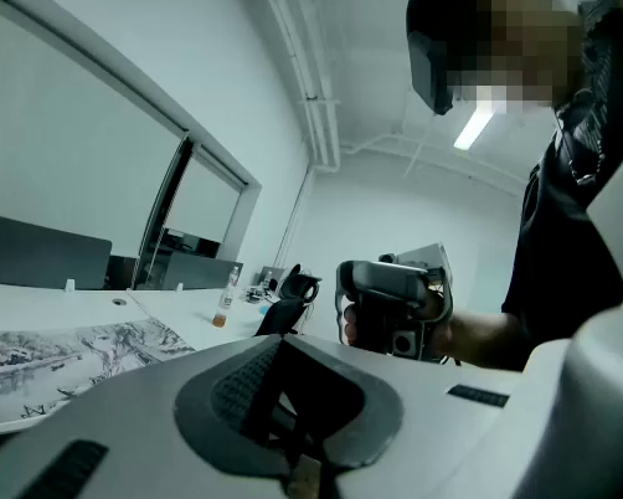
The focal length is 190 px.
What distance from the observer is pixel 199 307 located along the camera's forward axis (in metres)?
0.947

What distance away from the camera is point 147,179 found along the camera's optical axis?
0.779 metres

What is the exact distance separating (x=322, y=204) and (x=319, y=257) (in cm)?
89.5

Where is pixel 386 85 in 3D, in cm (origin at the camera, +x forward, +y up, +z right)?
(172.7, 186.7, 93.9)

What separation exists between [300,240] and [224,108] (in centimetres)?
230.3

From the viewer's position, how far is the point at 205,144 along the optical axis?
1089 millimetres

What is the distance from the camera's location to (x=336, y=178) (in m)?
3.130

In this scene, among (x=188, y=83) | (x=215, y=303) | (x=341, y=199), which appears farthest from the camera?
(x=341, y=199)

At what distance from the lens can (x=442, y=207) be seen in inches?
110.35

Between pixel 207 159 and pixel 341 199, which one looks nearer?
pixel 207 159

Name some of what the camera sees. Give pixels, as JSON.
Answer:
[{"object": "desk mat", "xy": [45, 364]}]

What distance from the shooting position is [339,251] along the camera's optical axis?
299.7cm

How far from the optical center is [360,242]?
2959 mm

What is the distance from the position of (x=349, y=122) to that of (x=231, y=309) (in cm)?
292.2

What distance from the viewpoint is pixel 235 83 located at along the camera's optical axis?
3.197 feet

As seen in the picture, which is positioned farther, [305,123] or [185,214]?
[305,123]

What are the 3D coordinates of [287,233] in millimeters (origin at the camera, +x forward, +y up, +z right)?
(2902, 243, -374)

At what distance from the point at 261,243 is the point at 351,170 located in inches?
80.96
